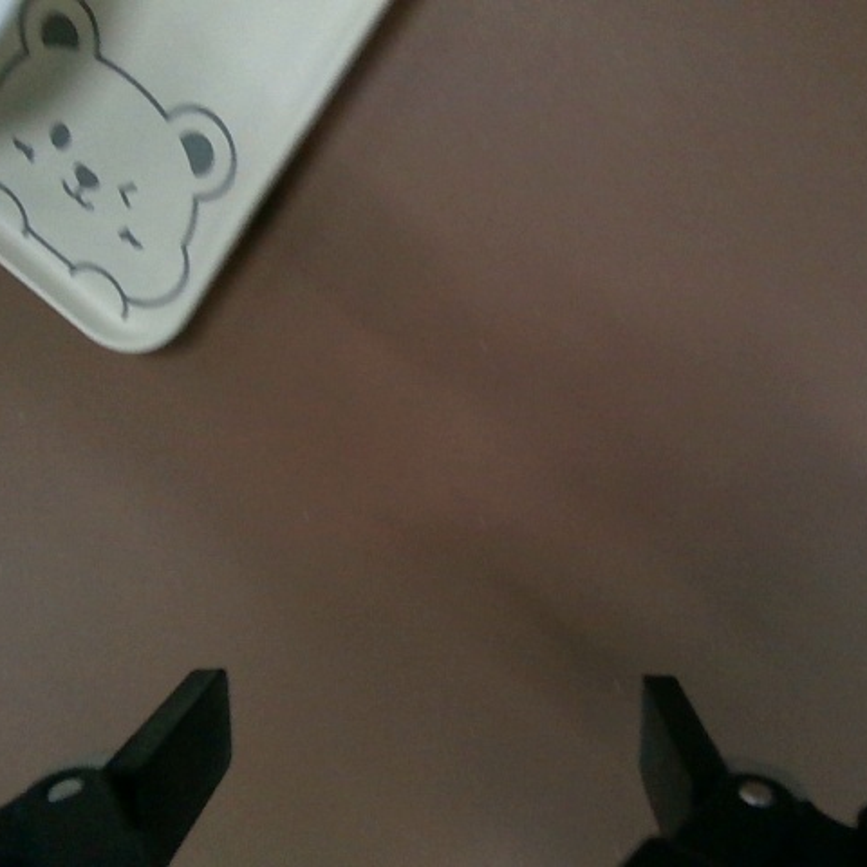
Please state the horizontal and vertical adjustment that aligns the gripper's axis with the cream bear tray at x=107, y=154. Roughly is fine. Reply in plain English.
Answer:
Move 15 cm left and 16 cm up.
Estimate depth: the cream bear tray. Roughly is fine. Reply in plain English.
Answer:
That's 29 cm.
